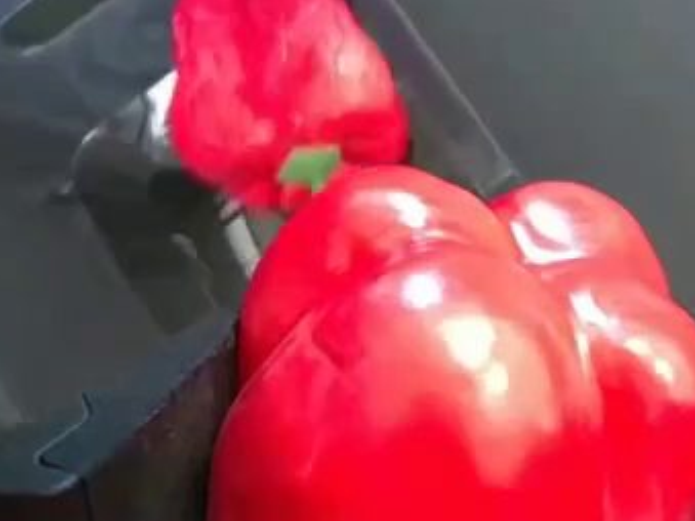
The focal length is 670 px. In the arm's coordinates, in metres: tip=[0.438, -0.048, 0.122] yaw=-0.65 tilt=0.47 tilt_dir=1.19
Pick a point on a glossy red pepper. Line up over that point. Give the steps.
Glossy red pepper: pixel (462, 401)
Where the gripper would land: (470, 349)
Gap right in the image ≈ 0.001 m
Gap up in the image ≈ -0.002 m
Image right, in the arm's axes = (cos(yaw), sin(yaw)) = (cos(-0.65), sin(-0.65)) = (0.796, -0.605)
Image up, in the arm's axes = (-sin(yaw), cos(yaw)) = (0.605, 0.796)
Move = gap right × image right + gap up × image up = 0.001 × (0.796, -0.605) + (-0.002) × (0.605, 0.796) = (0.000, -0.002) m
New position = tip + move = (0.438, -0.048) + (0.000, -0.002) = (0.438, -0.050) m
Distance to move = √(0.000² + (-0.002)²) = 0.002 m
Lined up to begin with (within 0.02 m)? 0.002 < 0.02, so yes
